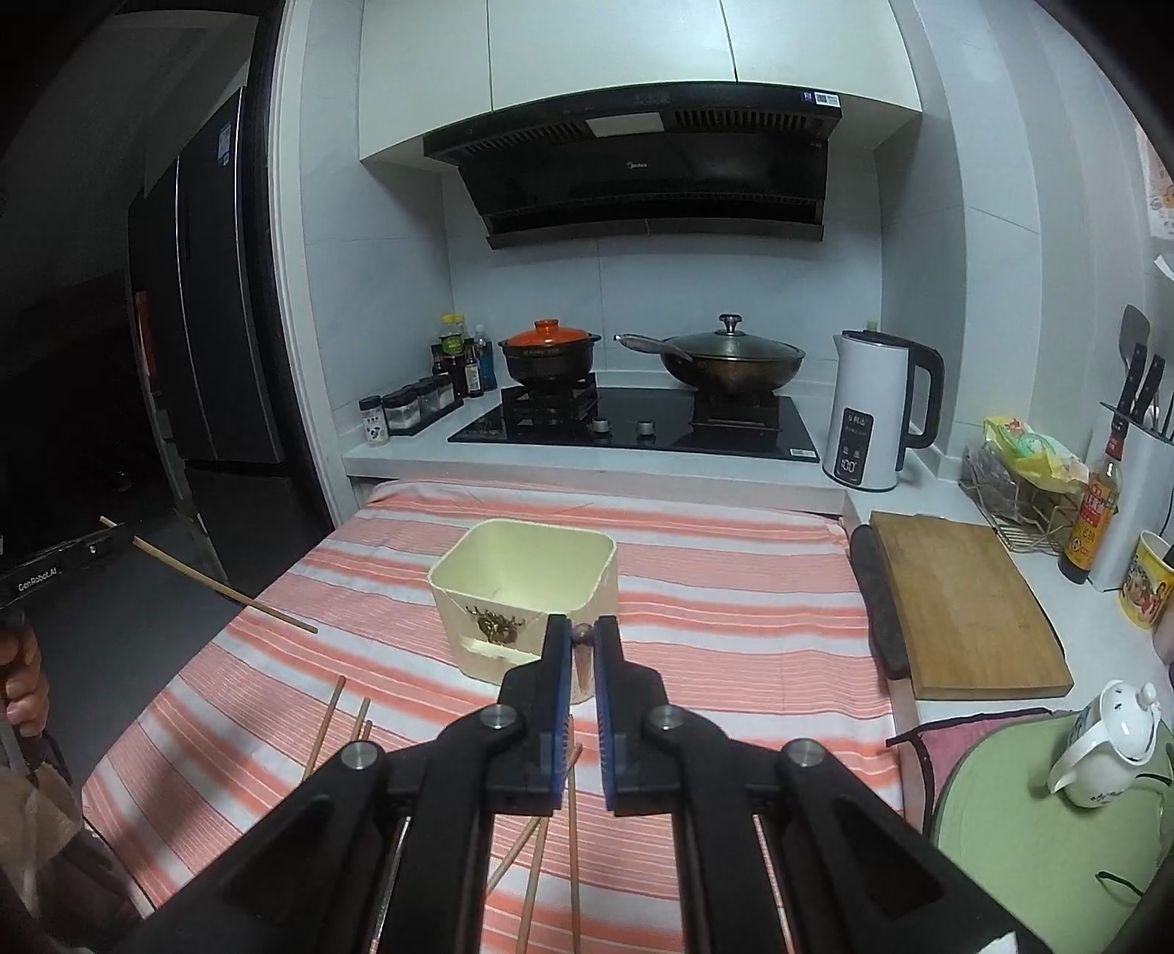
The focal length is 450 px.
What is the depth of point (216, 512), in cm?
124.6
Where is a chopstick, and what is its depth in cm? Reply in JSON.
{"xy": [340, 680], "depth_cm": 44.5}
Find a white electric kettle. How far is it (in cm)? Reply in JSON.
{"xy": [870, 435], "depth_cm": 58.5}
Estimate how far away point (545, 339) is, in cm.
96.4
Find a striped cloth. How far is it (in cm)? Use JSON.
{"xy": [743, 604], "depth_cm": 52.1}
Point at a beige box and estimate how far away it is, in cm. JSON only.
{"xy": [507, 574], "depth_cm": 52.7}
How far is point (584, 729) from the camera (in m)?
0.39
